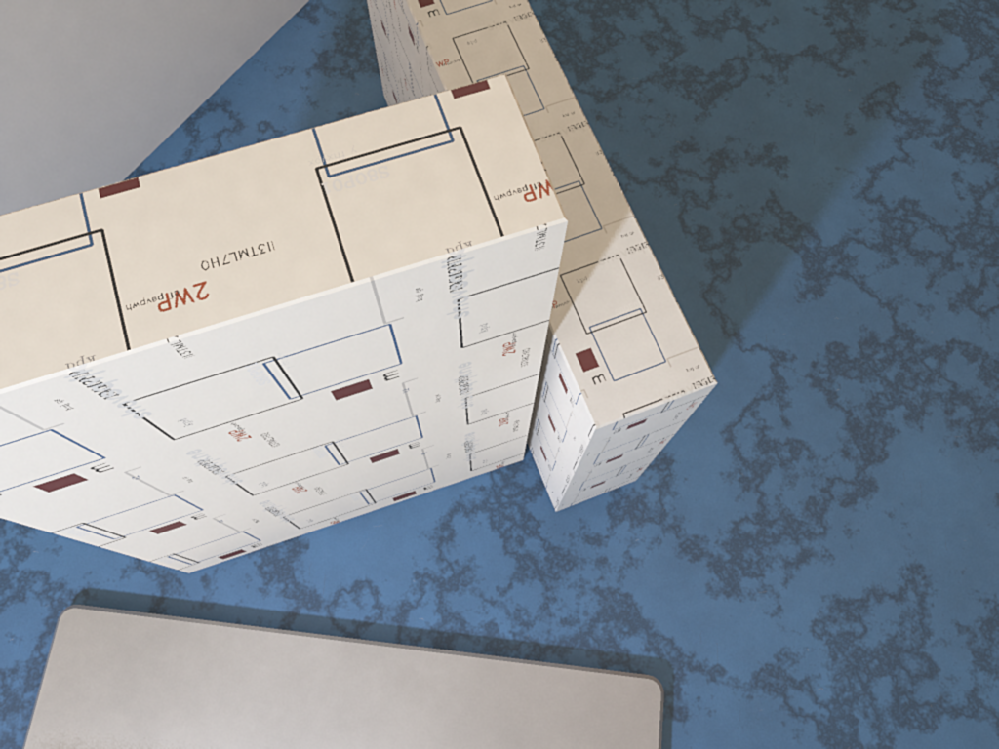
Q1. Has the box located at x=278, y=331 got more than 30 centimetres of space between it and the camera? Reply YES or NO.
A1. NO

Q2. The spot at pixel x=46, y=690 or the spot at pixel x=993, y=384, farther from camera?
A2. spot at pixel x=993, y=384

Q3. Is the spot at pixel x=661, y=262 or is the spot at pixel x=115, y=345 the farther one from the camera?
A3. spot at pixel x=661, y=262

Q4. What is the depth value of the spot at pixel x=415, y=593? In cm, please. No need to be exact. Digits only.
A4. 48

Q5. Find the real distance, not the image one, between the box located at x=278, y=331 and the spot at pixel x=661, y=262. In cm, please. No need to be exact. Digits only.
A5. 36

